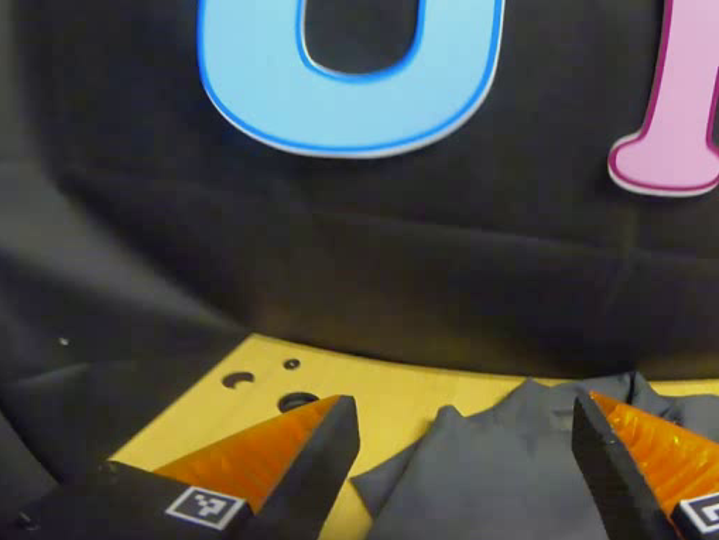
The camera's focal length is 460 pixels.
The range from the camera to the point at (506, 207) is 38.8 centimeters.
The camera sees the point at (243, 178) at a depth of 46.1 centimeters.
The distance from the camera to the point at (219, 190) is 48.2 centimeters.
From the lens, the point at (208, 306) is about 64.2 centimeters away.
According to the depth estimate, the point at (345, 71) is 35.3 centimeters from the camera.
